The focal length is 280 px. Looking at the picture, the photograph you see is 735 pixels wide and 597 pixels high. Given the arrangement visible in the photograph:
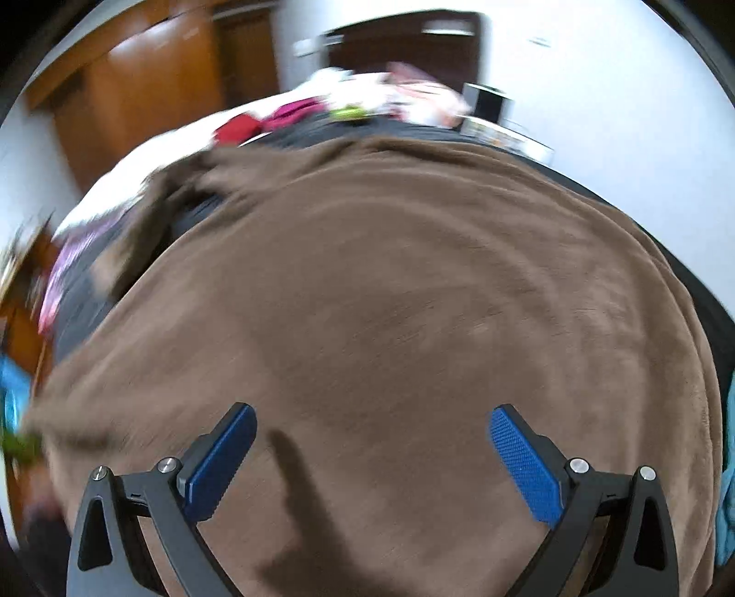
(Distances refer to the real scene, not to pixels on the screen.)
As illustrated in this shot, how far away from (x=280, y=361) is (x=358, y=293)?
0.060 metres

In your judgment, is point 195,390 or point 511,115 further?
point 511,115

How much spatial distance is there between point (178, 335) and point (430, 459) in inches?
6.46

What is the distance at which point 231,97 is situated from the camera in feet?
8.415

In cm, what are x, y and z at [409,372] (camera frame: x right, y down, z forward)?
(1.9, 2.5, 13.7)

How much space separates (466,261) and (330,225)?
0.348ft

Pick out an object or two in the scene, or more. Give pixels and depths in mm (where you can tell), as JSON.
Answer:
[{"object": "orange-brown wooden wardrobe", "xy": [138, 92]}, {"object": "brown fleece", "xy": [391, 299], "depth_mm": 166}]

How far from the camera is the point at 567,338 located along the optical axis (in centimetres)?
14.3

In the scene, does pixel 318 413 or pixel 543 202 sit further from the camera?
pixel 543 202

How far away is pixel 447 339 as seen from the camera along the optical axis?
14.8 cm

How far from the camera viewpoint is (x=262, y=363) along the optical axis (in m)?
0.142

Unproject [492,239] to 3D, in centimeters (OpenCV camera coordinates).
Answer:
(9.2, -6.3, 19.6)

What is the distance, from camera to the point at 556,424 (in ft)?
0.377

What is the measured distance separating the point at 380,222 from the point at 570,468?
0.199 m

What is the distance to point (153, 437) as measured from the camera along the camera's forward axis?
0.114 metres

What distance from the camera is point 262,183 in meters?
0.256

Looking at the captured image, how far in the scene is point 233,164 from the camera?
284 mm

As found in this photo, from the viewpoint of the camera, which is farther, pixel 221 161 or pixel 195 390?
pixel 221 161
